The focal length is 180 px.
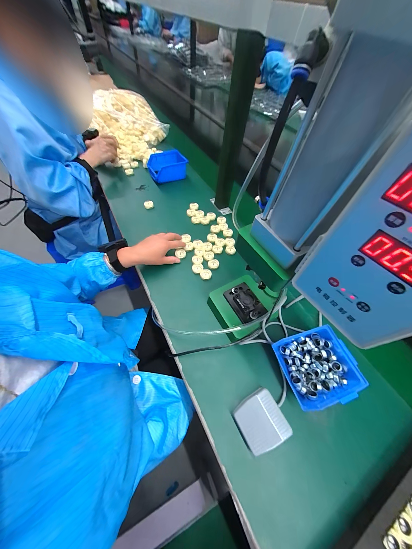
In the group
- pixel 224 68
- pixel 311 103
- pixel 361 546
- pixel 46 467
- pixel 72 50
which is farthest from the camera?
pixel 224 68

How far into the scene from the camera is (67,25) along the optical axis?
0.441 metres

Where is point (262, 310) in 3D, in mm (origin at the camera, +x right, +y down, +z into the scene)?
(131, 83, 416)

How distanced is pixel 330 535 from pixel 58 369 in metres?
0.460

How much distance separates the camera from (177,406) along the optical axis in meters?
0.489

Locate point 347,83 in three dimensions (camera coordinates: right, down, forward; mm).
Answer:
(90, -121, 115)

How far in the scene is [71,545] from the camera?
14.9 cm

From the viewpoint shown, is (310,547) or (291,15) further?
(291,15)

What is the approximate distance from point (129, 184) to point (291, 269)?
742mm

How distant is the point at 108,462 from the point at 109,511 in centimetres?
3.9

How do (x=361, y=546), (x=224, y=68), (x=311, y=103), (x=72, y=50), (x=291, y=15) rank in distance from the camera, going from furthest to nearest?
1. (x=224, y=68)
2. (x=72, y=50)
3. (x=291, y=15)
4. (x=361, y=546)
5. (x=311, y=103)

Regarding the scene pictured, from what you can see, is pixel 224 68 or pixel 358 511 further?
pixel 224 68

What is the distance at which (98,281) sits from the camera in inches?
16.73

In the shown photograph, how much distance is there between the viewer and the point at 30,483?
0.505 feet

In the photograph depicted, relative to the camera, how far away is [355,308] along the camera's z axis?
158mm

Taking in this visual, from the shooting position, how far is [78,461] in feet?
0.628

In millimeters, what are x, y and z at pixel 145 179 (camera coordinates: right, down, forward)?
(-242, -381, 730)

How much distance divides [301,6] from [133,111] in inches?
33.39

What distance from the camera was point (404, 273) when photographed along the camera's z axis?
11.9 cm

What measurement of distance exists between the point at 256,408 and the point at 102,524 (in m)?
0.255

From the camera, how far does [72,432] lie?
0.197m

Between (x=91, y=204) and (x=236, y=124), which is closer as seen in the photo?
(x=236, y=124)

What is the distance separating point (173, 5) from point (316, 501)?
1182mm
